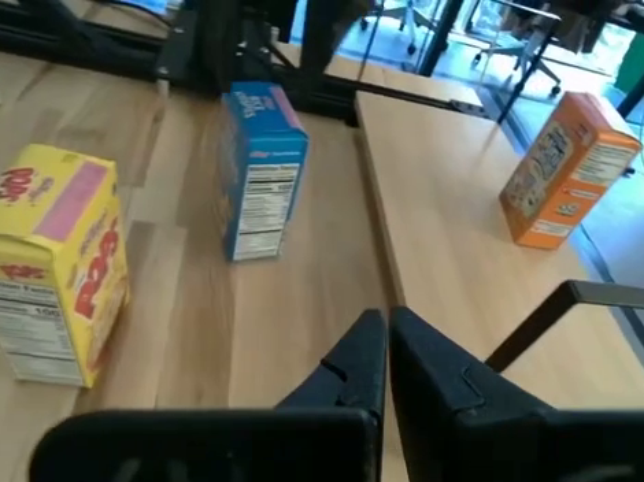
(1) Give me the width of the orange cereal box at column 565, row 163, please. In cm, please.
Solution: 7.6 centimetres.
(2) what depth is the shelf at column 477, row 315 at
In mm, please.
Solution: 337 millimetres.
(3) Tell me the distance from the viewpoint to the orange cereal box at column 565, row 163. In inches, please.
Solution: 14.2 inches.
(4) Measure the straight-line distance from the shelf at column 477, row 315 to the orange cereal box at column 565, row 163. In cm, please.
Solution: 14.6 centimetres.
